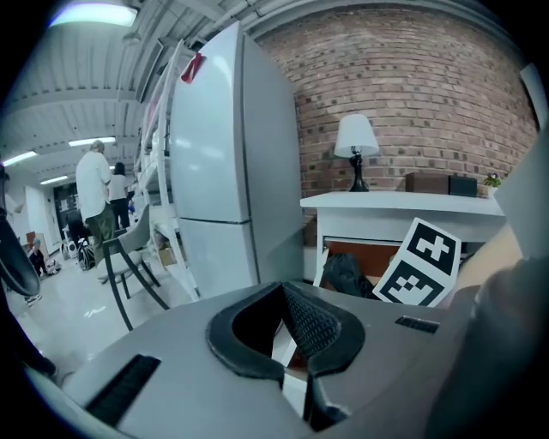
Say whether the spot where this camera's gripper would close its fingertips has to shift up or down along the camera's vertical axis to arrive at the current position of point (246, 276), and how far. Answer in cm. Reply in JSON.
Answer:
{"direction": "down", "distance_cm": 13.1}

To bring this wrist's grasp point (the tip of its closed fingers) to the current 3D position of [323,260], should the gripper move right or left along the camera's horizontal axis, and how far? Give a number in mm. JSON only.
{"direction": "right", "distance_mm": 105}

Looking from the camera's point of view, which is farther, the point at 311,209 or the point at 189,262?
the point at 311,209

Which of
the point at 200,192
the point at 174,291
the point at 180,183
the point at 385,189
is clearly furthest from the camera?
the point at 174,291

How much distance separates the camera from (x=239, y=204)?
13.13 inches

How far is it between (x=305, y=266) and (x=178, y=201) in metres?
0.895

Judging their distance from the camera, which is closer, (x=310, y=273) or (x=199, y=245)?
(x=199, y=245)

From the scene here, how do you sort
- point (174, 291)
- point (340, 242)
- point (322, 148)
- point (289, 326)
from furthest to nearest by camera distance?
point (174, 291)
point (322, 148)
point (340, 242)
point (289, 326)

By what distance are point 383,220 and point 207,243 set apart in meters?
0.543

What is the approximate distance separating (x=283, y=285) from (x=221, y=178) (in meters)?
0.335

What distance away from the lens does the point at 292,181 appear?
65.9 centimetres

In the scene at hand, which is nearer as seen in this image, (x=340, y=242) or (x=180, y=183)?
(x=340, y=242)

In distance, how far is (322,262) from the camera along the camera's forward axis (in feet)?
0.977

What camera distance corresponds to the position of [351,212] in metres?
0.252

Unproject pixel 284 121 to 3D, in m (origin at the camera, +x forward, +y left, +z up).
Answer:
(0.550, -0.033, 0.484)

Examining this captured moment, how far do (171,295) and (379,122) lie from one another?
1.892m

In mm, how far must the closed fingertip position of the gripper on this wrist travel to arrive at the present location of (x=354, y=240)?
228

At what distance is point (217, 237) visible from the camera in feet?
1.334

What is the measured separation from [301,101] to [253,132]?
2.098ft

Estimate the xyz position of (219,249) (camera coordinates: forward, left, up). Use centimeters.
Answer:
(42.0, 20.2, -10.3)

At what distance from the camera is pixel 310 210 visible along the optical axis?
842 millimetres

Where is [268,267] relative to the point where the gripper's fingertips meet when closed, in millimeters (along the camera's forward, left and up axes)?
(377, 42, -137)

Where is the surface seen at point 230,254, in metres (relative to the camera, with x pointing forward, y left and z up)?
(0.398, 0.153, -0.114)

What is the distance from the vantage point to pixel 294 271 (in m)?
0.761

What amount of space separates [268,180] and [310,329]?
1.475ft

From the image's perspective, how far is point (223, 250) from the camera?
41.0 cm

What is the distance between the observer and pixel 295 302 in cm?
8.4
